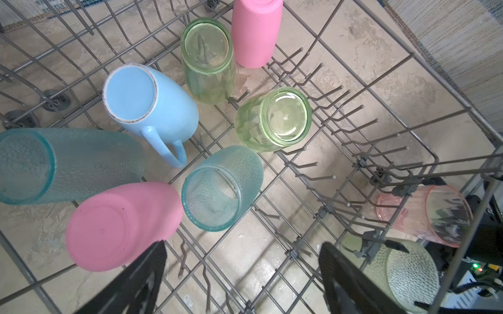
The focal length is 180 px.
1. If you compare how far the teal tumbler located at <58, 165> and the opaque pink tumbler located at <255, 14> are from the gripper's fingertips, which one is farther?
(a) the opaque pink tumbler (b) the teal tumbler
a
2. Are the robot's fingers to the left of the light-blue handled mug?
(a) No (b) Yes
a
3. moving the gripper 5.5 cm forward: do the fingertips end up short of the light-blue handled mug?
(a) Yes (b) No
a
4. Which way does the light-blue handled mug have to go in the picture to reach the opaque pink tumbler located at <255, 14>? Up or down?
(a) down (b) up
b
